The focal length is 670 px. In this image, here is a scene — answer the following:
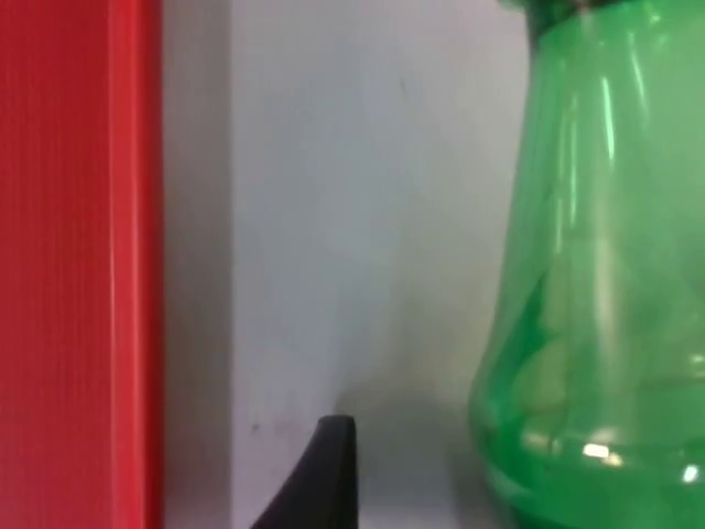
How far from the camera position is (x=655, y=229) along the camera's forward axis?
122 mm

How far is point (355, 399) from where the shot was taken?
4.96 inches

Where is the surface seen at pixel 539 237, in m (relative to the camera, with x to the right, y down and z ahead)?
(0.034, -0.007, 0.126)

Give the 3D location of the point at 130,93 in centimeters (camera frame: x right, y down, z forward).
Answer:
(-3.9, -3.2, 11.9)

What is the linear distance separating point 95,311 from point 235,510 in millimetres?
44

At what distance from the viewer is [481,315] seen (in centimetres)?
12.8

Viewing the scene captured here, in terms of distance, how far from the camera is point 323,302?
0.125 metres

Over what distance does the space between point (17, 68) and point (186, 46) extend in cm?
2.9

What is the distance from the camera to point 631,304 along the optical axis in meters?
0.122

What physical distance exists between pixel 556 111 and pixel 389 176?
3.3 cm

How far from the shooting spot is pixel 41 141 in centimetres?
11.9

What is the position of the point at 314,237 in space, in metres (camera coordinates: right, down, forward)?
(-0.008, -0.007, 0.124)

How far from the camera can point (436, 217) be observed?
12.6cm

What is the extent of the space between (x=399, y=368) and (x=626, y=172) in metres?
0.054

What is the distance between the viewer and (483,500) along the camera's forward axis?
0.129 meters

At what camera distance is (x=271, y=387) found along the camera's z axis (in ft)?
0.408

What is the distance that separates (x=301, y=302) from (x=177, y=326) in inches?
0.89

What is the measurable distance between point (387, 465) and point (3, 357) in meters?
0.071
